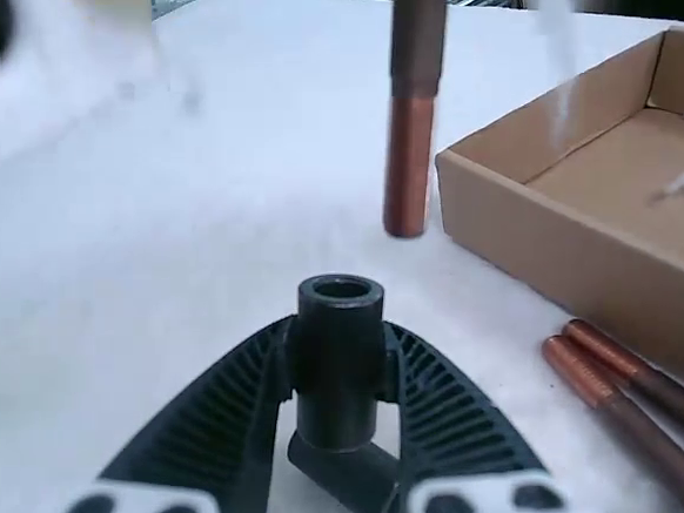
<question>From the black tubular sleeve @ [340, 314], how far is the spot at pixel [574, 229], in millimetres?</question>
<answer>~94 mm.</answer>
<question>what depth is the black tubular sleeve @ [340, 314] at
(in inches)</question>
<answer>~4.5 in.</answer>
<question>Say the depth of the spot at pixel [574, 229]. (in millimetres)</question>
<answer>~169 mm.</answer>
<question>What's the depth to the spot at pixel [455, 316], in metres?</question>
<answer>~0.211 m.</answer>
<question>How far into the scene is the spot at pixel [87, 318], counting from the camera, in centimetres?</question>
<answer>~24.5 cm.</answer>
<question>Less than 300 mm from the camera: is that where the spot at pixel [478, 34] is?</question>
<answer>No.</answer>
